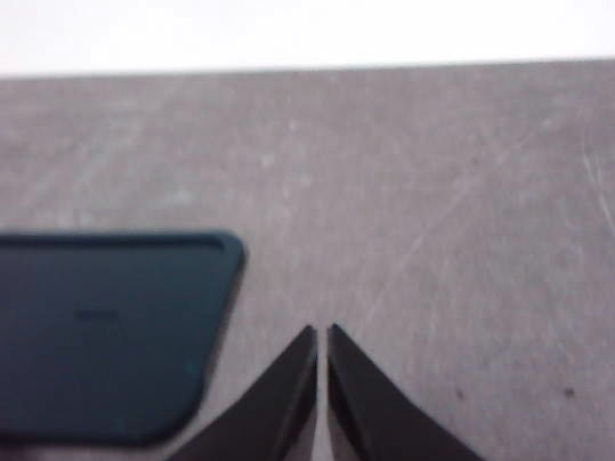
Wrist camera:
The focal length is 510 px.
Give the 3D distance separating the spot at [233, 449] and the spot at [196, 22]. Use cm. Answer: 69.9 centimetres
the depth at the spot at [547, 368] (cm)? Answer: 26.6 centimetres
For this image, determine the depth of the spot at [233, 449]. Use cm. Answer: 7.3 centimetres
What is the distance between the camera and the spot at [18, 89] (cm)? Answer: 69.2 centimetres
